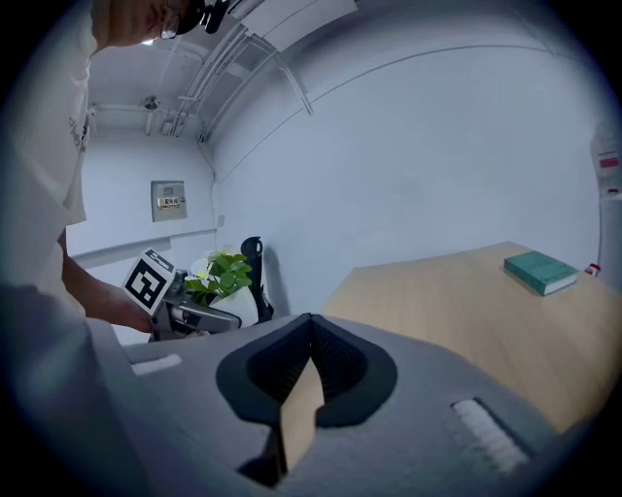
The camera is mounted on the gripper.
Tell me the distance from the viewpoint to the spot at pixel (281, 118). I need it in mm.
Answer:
Approx. 1081 millimetres
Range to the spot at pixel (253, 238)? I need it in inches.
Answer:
Approx. 47.4 inches
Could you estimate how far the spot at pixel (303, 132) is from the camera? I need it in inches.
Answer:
Approx. 39.5 inches
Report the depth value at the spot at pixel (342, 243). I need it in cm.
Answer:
Approx. 102.0 centimetres
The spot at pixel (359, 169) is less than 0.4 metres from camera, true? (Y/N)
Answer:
N
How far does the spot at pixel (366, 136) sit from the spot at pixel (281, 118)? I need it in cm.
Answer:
Approx. 82.8 centimetres
